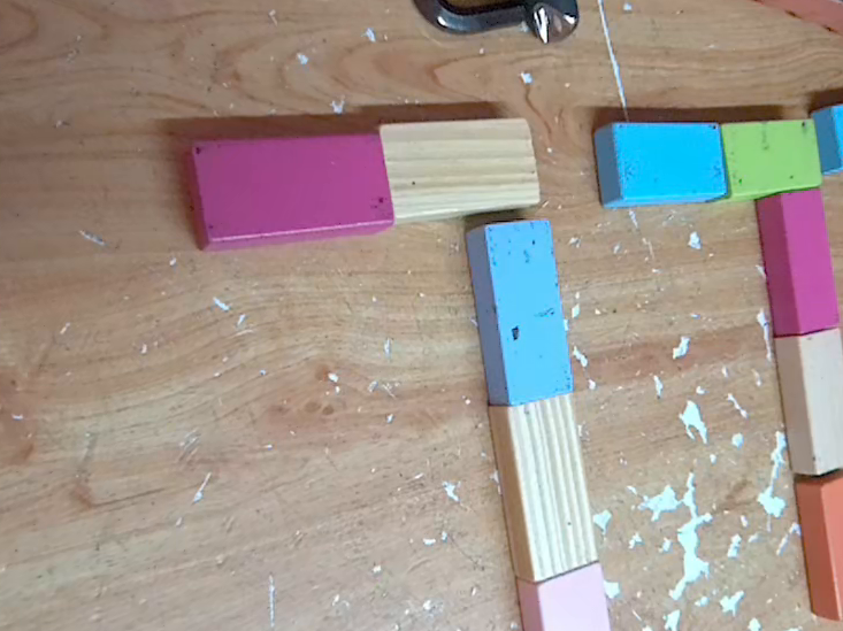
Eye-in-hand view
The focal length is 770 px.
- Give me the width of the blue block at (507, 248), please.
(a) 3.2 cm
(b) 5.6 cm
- (a) 3.2 cm
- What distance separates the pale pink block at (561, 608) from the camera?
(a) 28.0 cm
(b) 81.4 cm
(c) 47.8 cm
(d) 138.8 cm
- (a) 28.0 cm
